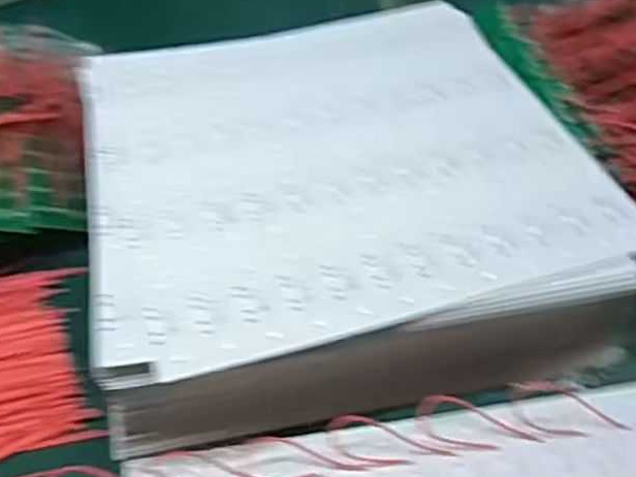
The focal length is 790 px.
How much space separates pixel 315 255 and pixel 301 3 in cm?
38.4

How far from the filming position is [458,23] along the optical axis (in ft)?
1.88

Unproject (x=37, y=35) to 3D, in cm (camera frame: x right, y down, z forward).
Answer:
(-23.8, -17.2, 67.7)

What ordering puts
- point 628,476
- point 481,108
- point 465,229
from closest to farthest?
point 628,476 < point 465,229 < point 481,108

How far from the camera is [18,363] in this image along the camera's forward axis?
429mm

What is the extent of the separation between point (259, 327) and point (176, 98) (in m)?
0.20

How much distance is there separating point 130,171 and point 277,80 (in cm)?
12.5

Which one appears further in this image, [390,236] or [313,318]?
[390,236]

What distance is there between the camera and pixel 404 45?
0.55 metres

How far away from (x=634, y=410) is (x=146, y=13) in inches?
21.40

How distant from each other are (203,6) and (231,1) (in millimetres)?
26

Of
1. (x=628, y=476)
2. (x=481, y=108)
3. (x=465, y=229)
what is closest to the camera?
(x=628, y=476)

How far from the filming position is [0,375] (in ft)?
1.39

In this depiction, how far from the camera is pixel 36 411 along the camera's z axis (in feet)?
1.35

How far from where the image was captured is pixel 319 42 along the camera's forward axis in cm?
56.5

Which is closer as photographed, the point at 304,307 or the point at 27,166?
the point at 304,307

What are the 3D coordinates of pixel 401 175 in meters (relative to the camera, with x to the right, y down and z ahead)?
(0.049, -0.037, 0.461)

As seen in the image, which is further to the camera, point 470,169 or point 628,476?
point 470,169

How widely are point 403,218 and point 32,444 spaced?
0.23 m

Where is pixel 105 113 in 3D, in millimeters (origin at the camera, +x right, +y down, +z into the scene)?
(-134, -79, 502)

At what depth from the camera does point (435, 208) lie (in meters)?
0.44

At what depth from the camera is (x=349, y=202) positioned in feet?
1.46

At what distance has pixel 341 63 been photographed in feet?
1.77
